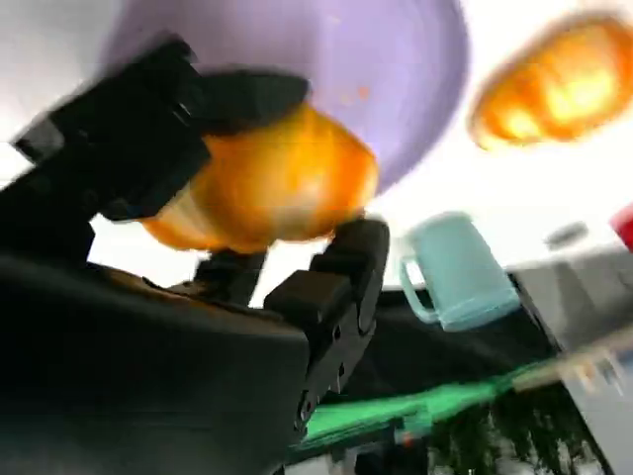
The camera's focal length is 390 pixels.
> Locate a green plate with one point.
no green plate in this image
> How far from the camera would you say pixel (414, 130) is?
25.4 centimeters
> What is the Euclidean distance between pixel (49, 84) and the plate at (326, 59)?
13.8 centimeters
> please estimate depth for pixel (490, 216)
42.4 centimeters
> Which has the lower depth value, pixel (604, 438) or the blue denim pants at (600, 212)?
no blue denim pants visible
